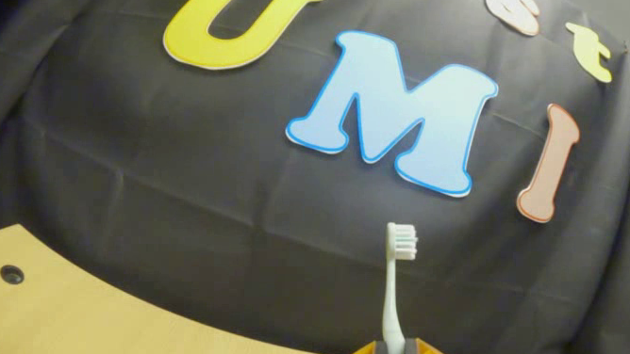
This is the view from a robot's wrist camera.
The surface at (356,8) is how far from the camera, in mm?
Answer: 642 mm
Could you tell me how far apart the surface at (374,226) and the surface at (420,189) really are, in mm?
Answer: 126 mm
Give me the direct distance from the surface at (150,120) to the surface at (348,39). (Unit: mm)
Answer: 475 mm
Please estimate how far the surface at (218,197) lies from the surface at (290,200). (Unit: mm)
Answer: 141 mm
